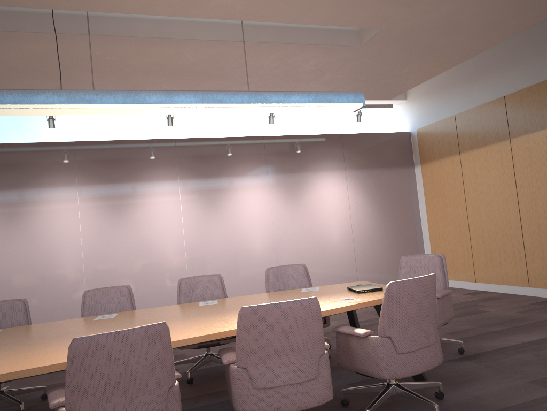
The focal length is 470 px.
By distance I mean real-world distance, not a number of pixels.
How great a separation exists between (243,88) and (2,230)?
4.16 meters

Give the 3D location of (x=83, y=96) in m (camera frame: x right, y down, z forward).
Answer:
(-1.41, -0.81, 3.52)

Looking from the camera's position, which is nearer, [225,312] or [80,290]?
[225,312]

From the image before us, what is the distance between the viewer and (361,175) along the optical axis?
8.99 m

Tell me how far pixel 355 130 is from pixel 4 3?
706 centimetres

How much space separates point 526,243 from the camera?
23.2 ft

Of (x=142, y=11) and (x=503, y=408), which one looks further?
(x=142, y=11)

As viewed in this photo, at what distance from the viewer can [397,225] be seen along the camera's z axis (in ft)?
30.1

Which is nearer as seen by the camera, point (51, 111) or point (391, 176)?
point (51, 111)

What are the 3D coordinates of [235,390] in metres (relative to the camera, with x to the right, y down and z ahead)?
(-0.22, 1.06, 2.72)

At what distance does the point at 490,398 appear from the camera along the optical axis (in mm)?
3404

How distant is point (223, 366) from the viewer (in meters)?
4.97

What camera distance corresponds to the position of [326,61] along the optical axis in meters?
5.08

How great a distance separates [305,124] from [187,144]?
2.39 m

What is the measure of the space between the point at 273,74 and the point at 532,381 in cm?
384

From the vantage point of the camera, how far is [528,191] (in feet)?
22.8

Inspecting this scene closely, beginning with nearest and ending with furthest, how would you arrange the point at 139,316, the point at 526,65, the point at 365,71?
the point at 139,316, the point at 365,71, the point at 526,65

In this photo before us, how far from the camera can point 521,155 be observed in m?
7.03

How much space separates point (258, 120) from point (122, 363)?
22.5ft

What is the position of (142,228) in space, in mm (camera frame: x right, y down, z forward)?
(-2081, 362, 7546)

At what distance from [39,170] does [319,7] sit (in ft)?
17.1

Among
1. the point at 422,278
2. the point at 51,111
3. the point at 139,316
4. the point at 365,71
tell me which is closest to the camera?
the point at 422,278

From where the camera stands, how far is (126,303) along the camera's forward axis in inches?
189
